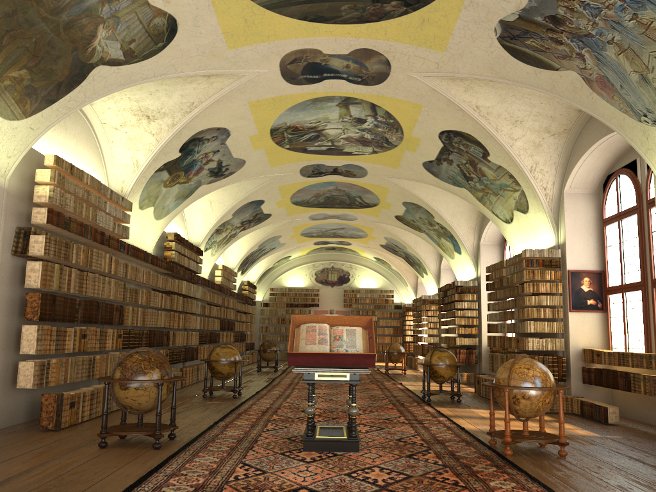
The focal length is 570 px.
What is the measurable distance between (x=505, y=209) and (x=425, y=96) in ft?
16.0

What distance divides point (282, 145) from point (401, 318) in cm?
2398

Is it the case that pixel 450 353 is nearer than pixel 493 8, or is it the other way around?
pixel 493 8

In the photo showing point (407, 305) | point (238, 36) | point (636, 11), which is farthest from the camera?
point (407, 305)

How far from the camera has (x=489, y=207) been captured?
56.6ft

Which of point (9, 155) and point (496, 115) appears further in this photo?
point (496, 115)

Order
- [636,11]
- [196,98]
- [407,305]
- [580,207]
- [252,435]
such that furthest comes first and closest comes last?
[407,305] > [580,207] > [196,98] > [252,435] > [636,11]

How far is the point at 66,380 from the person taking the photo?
419 inches

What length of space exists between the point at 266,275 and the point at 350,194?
17.1 meters

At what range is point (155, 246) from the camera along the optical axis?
709 inches

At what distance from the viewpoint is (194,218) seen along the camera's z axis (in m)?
21.6

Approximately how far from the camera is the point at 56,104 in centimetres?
975

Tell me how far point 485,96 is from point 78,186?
874cm

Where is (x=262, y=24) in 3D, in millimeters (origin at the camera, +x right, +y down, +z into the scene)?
(-1219, -4320, 10545)

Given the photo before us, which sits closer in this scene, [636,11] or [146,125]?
[636,11]

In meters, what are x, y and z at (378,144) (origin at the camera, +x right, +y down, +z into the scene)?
(1.51, -3.39, 17.04)

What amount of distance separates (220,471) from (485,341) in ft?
52.7

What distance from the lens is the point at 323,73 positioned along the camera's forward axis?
41.9ft

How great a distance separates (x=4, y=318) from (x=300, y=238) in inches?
937

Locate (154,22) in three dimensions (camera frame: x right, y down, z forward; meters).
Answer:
(-2.91, -3.94, 9.55)

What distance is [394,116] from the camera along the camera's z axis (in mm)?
14727

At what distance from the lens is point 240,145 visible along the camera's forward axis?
16.1m

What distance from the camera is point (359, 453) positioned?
26.4ft
